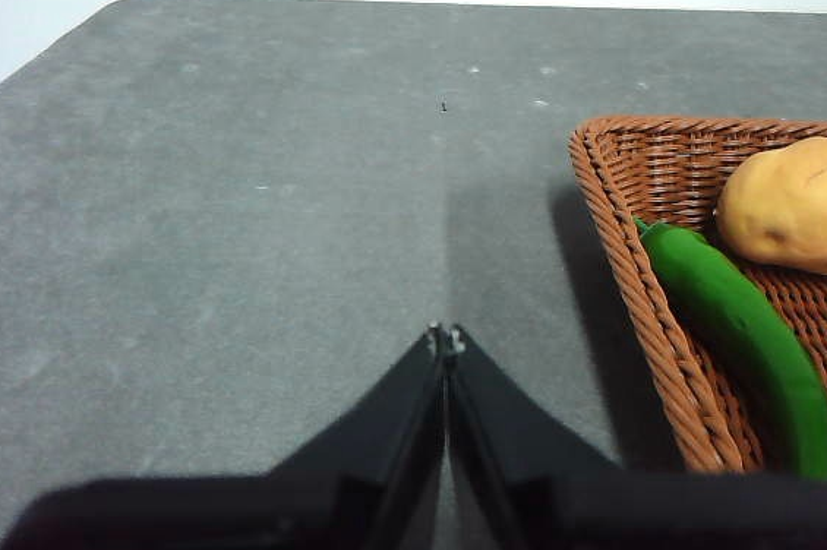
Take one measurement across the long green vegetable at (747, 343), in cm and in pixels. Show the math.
Real size ≈ 3.0 cm
Edges: (720, 361), (784, 320)
Size in pixels = √((784 − 720)² + (361 − 320)²) = 76 px
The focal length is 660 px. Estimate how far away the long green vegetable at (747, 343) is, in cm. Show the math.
Distance from the camera = focal length × real size / size in pixels = 660 × 3.0 / 76 = 26.1 cm
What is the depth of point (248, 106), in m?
0.495
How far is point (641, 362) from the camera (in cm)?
29.4
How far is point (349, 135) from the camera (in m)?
0.463
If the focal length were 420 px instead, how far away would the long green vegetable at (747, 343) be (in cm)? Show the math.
Distance from the camera = focal length × real size / size in pixels = 420 × 3.0 / 76 = 16.6 cm
